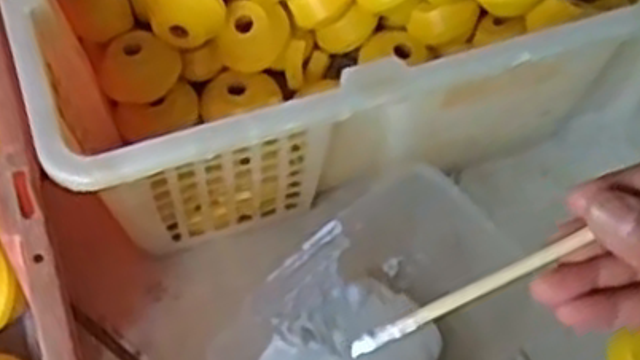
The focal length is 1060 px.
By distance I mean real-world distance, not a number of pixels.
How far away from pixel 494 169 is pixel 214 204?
0.593 feet

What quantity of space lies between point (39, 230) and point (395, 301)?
23.0cm

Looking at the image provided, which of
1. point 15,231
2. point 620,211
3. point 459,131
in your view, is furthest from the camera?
point 459,131

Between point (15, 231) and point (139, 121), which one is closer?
point (15, 231)

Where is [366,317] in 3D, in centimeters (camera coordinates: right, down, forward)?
(2.7, 7.9, 60.4)

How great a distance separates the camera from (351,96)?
19.26 inches

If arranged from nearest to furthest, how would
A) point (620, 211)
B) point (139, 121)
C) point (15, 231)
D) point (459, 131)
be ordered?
point (620, 211) → point (15, 231) → point (459, 131) → point (139, 121)

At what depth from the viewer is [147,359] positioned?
24.06 inches

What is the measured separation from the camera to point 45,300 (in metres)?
0.442

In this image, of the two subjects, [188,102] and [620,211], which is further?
[188,102]

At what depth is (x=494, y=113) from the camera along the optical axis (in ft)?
1.938

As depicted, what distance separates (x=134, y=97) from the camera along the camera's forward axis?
0.637 metres

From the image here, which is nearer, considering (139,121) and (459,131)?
(459,131)

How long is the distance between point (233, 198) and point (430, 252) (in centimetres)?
12.3

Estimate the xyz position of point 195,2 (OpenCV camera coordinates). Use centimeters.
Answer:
(-7.2, -10.2, 61.0)

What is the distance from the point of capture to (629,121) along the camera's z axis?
0.679m

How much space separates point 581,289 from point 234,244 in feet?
0.993

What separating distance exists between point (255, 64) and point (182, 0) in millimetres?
64

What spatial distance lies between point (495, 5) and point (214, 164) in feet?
0.661

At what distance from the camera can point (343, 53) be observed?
0.687 m

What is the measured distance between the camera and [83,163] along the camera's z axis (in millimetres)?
471

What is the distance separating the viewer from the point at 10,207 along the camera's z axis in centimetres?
46.2

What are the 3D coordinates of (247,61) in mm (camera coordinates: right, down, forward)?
(-44, -72, 647)
